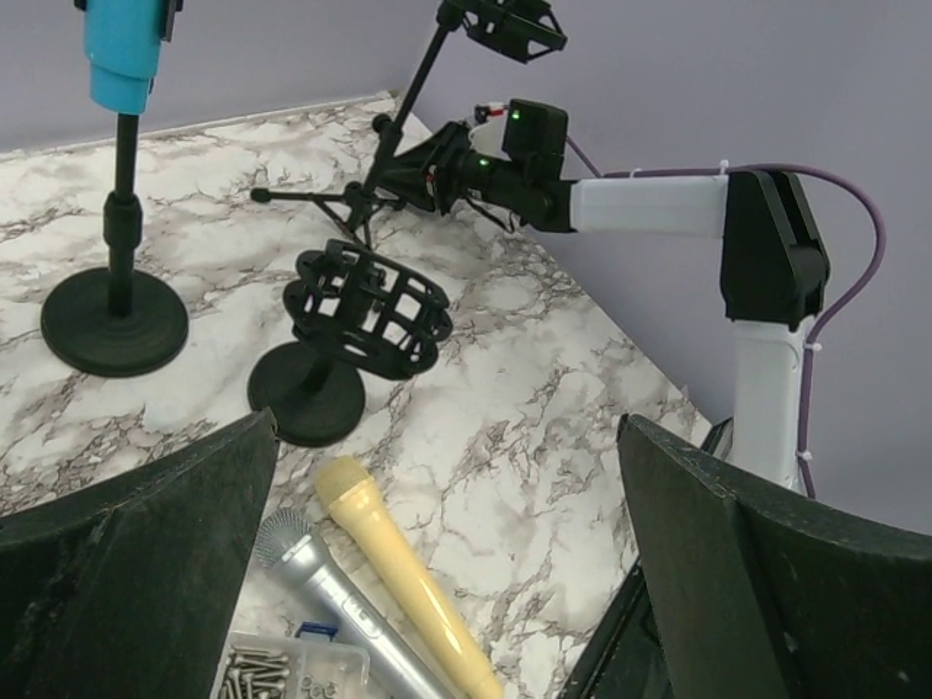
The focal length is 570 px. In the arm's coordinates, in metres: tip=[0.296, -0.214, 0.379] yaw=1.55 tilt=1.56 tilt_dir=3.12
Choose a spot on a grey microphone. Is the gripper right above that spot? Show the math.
Grey microphone: at (293, 552)
Where the gripper would land: (225, 673)
Offset right in the picture ≈ 0.022 m
Offset up in the picture ≈ 0.074 m
Picture right, in the arm's axes = (cos(yaw), sin(yaw)) = (cos(1.55), sin(1.55)) = (0.021, 1.000)
Picture up, in the arm's axes = (-sin(yaw), cos(yaw)) = (-1.000, 0.021)
Move = offset right · picture right + offset up · picture up = 0.022 · (0.021, 1.000) + 0.074 · (-1.000, 0.021) = (-0.074, 0.024) m
New position = tip + move = (0.296, -0.214) + (-0.074, 0.024) = (0.222, -0.190) m
Distance to move = √((-0.074)² + 0.024²) = 0.078 m
Lined up (within 0.02 m)? 0.078 ≥ 0.02, so no
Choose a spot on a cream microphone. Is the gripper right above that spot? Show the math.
Cream microphone: at (347, 491)
Where the gripper would land: (225, 673)
Offset right in the picture ≈ 0.055 m
Offset up in the picture ≈ 0.130 m
Picture right, in the arm's axes = (cos(yaw), sin(yaw)) = (cos(1.55), sin(1.55)) = (0.021, 1.000)
Picture up, in the arm's axes = (-sin(yaw), cos(yaw)) = (-1.000, 0.021)
Move = offset right · picture right + offset up · picture up = 0.055 · (0.021, 1.000) + 0.130 · (-1.000, 0.021) = (-0.129, 0.058) m
New position = tip + move = (0.296, -0.214) + (-0.129, 0.058) = (0.167, -0.156) m
Distance to move = √((-0.129)² + 0.058²) = 0.141 m
Lined up (within 0.02 m)? 0.141 ≥ 0.02, so no
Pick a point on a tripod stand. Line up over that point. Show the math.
Tripod stand: at (503, 25)
Where the gripper would land: (225, 673)
Offset right in the picture ≈ 0.048 m
Offset up in the picture ≈ 0.380 m
Picture right, in the arm's axes = (cos(yaw), sin(yaw)) = (cos(1.55), sin(1.55)) = (0.021, 1.000)
Picture up, in the arm's axes = (-sin(yaw), cos(yaw)) = (-1.000, 0.021)
Move = offset right · picture right + offset up · picture up = 0.048 · (0.021, 1.000) + 0.380 · (-1.000, 0.021) = (-0.379, 0.056) m
New position = tip + move = (0.296, -0.214) + (-0.379, 0.056) = (-0.083, -0.158) m
Distance to move = √((-0.379)² + 0.056²) = 0.383 m
Lined up before the move (within 0.02 m)? 0.383 ≥ 0.02, so no
